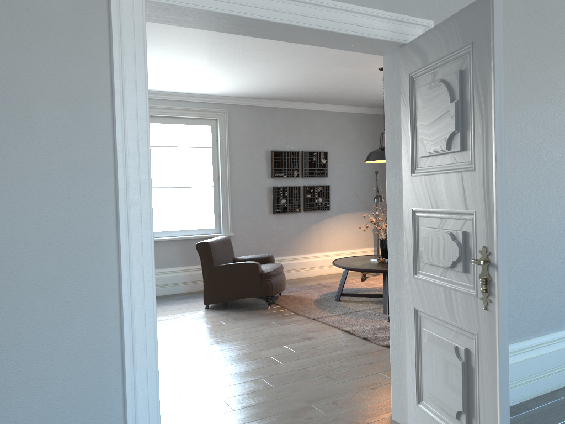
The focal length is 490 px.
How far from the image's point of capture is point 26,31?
1.70m

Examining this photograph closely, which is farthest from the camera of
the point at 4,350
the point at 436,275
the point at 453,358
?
the point at 436,275

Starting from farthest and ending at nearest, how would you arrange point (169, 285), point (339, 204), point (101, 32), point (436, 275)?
point (339, 204) > point (169, 285) > point (436, 275) > point (101, 32)

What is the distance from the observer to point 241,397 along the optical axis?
3.18m

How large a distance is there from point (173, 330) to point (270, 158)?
3383 millimetres

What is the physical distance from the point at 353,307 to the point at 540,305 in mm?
2583

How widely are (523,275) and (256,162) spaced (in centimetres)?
481

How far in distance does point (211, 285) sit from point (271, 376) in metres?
2.31

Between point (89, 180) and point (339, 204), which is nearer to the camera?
point (89, 180)

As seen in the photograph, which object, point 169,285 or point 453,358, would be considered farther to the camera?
point 169,285

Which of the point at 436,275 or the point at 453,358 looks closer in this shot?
the point at 453,358

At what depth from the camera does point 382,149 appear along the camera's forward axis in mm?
5609

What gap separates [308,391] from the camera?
3.25 m

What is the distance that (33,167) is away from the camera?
67.5 inches

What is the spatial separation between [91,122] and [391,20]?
155 cm

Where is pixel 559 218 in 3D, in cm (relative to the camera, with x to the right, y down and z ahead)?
(183, 6, 322)

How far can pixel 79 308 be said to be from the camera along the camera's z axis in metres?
1.79

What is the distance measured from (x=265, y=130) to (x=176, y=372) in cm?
448

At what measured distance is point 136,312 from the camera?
1.87m

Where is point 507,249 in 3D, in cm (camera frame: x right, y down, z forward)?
(137, 25, 297)

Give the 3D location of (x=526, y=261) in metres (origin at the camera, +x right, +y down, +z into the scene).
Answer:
(1.53, 0.33, 3.06)

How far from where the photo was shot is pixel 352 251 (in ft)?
26.9

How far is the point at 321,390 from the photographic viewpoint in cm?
325
